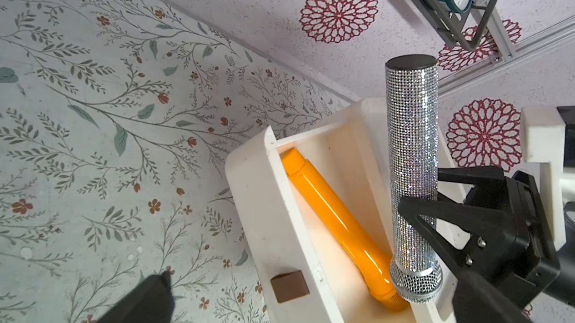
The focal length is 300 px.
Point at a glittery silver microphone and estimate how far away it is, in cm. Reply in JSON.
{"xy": [410, 72], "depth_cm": 22.8}
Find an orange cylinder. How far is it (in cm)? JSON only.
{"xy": [364, 251], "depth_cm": 37.3}
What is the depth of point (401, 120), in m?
0.241
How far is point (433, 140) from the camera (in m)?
0.243
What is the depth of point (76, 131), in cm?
35.6
